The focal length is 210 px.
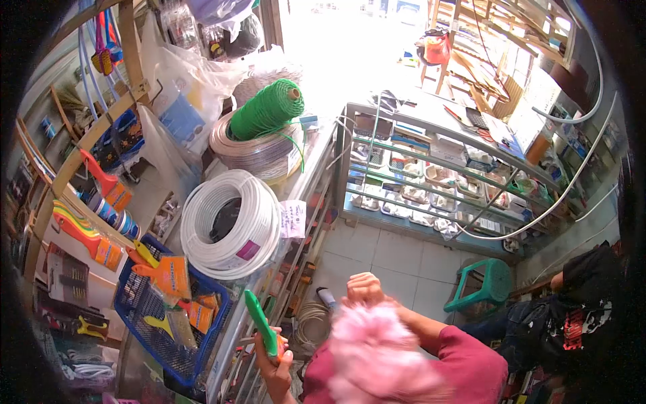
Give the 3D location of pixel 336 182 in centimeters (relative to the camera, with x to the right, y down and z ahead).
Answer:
(9.3, -12.4, 123.6)

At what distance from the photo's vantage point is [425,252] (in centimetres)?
140.5

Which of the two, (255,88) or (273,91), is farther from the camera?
(255,88)

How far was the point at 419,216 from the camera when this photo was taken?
150.0 centimetres

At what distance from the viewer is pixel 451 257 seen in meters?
1.321

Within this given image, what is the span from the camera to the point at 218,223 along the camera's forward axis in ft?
1.454

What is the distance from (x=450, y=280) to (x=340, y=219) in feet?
3.395

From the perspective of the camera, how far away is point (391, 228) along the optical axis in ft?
4.935

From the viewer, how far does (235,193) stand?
46.5 cm

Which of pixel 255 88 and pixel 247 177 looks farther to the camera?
pixel 255 88

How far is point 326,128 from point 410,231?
1.119 meters

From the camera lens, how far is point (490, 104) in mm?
2536

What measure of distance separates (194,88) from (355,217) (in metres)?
1.371

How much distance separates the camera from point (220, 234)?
0.422 m

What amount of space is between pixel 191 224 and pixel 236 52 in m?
0.591

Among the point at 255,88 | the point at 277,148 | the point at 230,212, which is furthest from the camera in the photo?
the point at 255,88

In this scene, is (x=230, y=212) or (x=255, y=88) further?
(x=255, y=88)

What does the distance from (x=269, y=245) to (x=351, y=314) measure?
0.258 metres

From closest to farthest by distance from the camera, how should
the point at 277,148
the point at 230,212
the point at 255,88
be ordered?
the point at 230,212 → the point at 277,148 → the point at 255,88

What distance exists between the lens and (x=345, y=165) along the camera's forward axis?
115.8cm

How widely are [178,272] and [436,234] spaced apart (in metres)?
1.671

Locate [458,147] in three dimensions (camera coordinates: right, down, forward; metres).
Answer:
(0.747, -0.298, 0.912)

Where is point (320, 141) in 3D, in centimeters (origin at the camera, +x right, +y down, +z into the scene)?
(-0.1, -22.1, 72.2)
